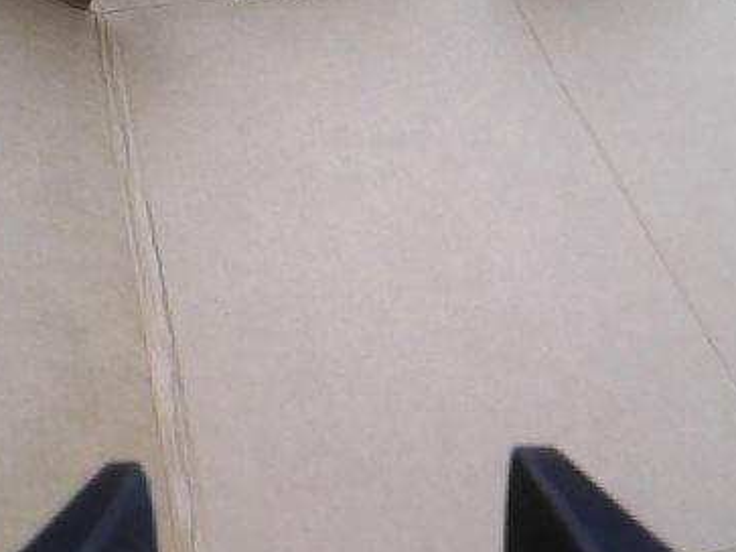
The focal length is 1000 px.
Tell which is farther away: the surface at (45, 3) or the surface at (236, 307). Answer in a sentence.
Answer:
Of the surface at (45, 3) and the surface at (236, 307), the one with the larger depth is the surface at (45, 3).
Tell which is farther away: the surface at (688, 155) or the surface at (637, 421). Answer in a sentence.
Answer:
Of the surface at (688, 155) and the surface at (637, 421), the one with the larger depth is the surface at (688, 155).
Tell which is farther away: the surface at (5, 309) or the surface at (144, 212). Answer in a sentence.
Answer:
Of the surface at (5, 309) and the surface at (144, 212), the one with the larger depth is the surface at (144, 212).
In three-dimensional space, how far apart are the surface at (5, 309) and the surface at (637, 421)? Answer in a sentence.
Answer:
The surface at (5, 309) and the surface at (637, 421) are 7.6 inches apart.
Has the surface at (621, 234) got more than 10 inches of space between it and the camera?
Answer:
yes
